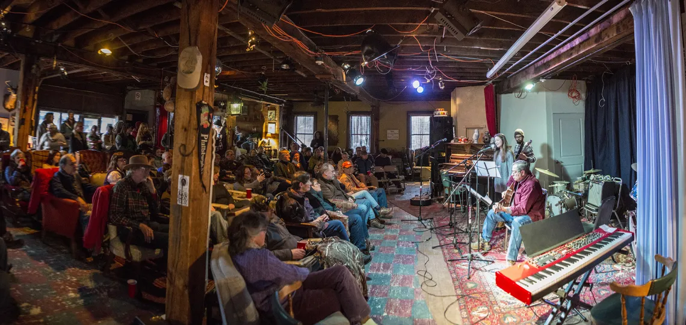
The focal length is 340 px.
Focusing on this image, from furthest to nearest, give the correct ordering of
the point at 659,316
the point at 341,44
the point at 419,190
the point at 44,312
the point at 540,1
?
the point at 419,190, the point at 341,44, the point at 540,1, the point at 44,312, the point at 659,316

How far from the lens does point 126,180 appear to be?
3.49 m

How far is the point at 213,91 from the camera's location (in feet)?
9.23

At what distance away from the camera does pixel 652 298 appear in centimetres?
266

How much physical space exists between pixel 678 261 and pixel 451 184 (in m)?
4.64

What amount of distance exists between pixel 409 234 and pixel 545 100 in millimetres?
4906

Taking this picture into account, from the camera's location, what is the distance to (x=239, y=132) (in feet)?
42.9

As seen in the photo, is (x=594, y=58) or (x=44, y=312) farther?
(x=594, y=58)

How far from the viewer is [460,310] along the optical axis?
10.2 ft

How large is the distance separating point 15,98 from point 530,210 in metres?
10.3

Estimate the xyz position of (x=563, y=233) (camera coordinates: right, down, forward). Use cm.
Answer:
(194, 62, 299)

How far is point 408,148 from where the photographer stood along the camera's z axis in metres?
14.2

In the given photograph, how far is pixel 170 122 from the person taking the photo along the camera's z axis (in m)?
9.47

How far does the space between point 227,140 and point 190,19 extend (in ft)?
29.5

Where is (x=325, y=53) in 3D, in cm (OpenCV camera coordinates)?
(-29, -178, 559)

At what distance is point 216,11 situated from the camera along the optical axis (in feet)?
9.03

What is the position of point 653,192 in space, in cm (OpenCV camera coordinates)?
(246, 24, 270)

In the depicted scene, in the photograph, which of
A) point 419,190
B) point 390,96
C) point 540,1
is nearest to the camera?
point 540,1

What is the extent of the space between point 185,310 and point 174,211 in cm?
76

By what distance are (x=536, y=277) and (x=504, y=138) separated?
529 cm

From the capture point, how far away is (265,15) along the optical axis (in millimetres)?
3373

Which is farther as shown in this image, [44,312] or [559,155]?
[559,155]

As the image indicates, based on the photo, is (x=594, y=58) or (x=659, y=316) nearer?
(x=659, y=316)
